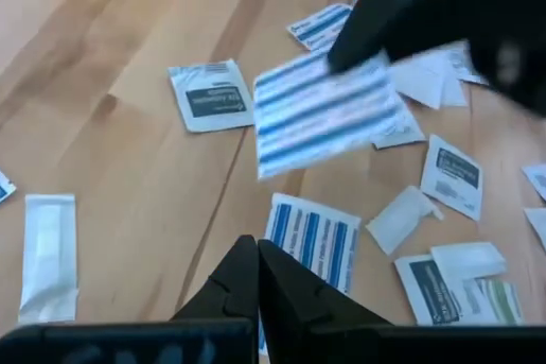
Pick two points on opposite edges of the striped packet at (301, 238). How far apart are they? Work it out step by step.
Physical size ≈ 5.4 cm
Endpoints: (267, 227), (353, 255)
Size in the image = √((353 − 267)² + (255 − 227)²) = 90 px
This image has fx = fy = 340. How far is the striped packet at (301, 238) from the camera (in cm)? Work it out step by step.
Distance from the camera = focal length × physical size ÷ size in the image = 340 × 5.4 ÷ 90 = 20.4 cm
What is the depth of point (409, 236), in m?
0.218
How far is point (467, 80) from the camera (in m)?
0.315
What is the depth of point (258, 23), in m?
0.271
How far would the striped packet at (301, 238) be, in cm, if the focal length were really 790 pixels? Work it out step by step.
Distance from the camera = focal length × physical size ÷ size in the image = 790 × 5.4 ÷ 90 = 47.4 cm
